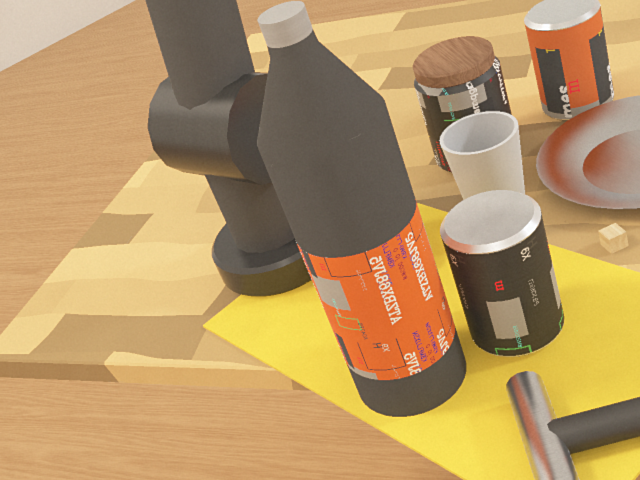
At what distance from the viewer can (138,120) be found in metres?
2.93

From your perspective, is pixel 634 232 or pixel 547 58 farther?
pixel 547 58

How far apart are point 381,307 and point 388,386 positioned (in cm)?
7.6

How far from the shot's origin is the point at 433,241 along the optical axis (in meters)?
0.86

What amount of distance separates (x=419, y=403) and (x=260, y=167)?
25.1 centimetres

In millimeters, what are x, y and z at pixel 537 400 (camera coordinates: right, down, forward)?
(148, 109, 636)

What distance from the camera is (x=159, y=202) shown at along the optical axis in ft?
3.61

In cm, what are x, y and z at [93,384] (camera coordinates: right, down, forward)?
(-46.2, 29.4, 190.0)

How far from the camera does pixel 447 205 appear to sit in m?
0.91

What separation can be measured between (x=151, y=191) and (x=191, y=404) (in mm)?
725

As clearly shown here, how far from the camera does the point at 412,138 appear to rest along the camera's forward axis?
1.03 metres

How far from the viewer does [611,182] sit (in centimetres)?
84.8

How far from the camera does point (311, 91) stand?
1.855 feet

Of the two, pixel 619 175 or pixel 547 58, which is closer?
pixel 619 175

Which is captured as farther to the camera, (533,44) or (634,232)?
(533,44)

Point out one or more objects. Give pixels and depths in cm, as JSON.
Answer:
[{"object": "bottle", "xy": [356, 221], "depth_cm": 59.7}, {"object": "can", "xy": [569, 56], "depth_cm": 91.3}]

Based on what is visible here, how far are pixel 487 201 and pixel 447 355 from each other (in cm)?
11.8

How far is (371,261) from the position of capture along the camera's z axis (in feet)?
2.02
